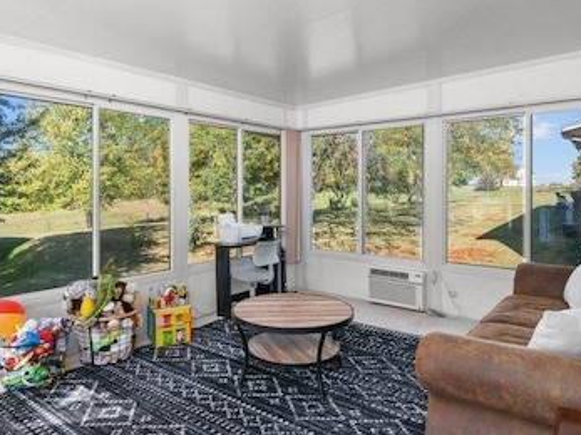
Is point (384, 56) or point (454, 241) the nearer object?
point (384, 56)

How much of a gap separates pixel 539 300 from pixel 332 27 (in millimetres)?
2491

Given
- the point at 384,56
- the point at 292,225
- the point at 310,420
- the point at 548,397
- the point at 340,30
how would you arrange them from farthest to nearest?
1. the point at 292,225
2. the point at 384,56
3. the point at 340,30
4. the point at 310,420
5. the point at 548,397

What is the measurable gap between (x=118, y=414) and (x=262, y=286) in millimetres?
2464

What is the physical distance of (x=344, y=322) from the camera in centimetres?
286

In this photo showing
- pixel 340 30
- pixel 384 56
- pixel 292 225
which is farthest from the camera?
pixel 292 225

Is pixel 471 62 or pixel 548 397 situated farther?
pixel 471 62

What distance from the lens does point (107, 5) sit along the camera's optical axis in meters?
2.52

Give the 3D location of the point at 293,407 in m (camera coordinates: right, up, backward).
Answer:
(0.01, -1.15, -2.64)

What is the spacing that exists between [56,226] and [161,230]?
1.02 meters

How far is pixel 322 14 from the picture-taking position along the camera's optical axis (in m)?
2.74

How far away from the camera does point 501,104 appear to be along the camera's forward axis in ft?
13.3

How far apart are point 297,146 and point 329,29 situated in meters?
2.65

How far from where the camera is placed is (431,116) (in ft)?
14.8

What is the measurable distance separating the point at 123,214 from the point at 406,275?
3.02m

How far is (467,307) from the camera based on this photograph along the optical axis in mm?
4431

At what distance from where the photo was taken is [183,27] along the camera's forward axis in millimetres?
2904

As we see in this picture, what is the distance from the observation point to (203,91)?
14.5 ft

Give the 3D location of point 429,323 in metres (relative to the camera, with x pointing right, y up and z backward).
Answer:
(1.35, -1.03, -4.32)

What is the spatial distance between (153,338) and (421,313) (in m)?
2.75

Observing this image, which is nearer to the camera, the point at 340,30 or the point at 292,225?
the point at 340,30

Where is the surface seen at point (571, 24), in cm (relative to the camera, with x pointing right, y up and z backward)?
(198, 138, -303)

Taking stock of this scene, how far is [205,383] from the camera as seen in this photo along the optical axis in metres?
2.94
